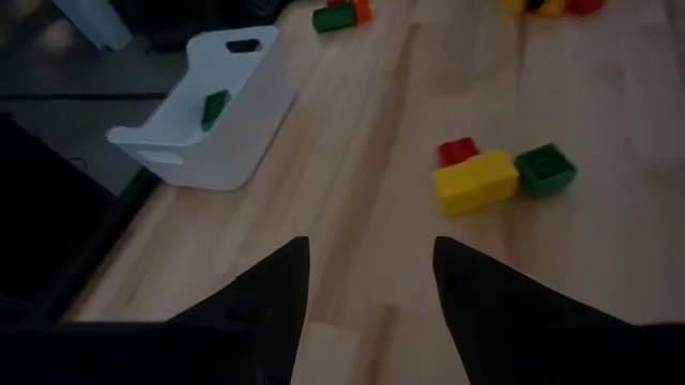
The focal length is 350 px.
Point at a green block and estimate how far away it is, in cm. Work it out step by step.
Pixel: (548, 171)
Edge pixels: (535, 148), (556, 192)
Apparent size = √((556 − 535)² + (192 − 148)²) = 49 px
Physical size ≈ 3.8 cm
Distance = focal length × physical size / apparent size = 350 × 3.8 / 49 = 27.1 cm
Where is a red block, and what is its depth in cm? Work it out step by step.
Pixel: (455, 151)
Edge pixels: (439, 156), (477, 146)
Apparent size = √((477 − 439)² + (156 − 146)²) = 39 px
Physical size ≈ 3.4 cm
Distance = focal length × physical size / apparent size = 350 × 3.4 / 39 = 30.5 cm
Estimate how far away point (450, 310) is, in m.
0.095
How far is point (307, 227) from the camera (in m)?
0.324
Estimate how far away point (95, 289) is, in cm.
34.7
